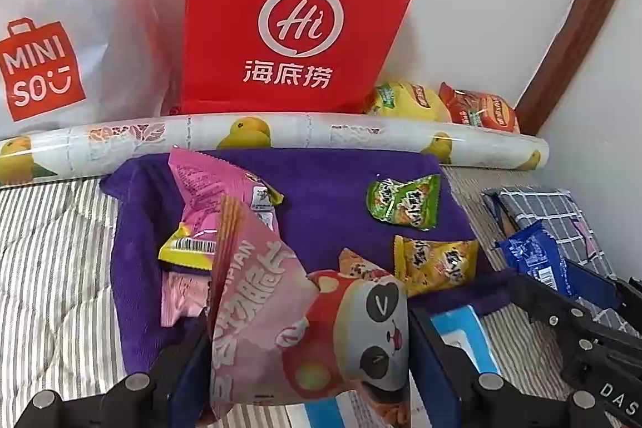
> Report the depth value at the pink panda snack bag.
9.4 cm
> How much jaw opening does the yellow packet require?
4.6 cm
